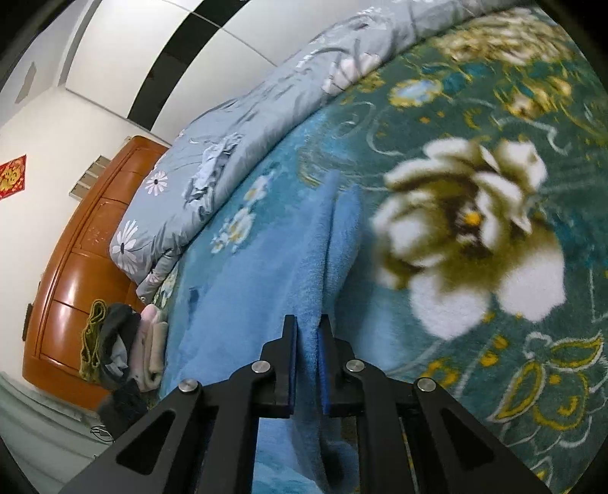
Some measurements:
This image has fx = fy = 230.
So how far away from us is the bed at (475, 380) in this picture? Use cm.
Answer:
Approximately 8.8 cm
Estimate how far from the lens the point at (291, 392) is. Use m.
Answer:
Approximately 0.074 m
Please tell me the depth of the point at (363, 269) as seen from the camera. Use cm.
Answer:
Approximately 17.6 cm
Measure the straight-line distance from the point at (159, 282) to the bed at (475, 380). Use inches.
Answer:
Approximately 38.4 in
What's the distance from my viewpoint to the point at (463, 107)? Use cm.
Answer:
Approximately 14.6 cm
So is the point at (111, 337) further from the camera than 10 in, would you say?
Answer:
Yes
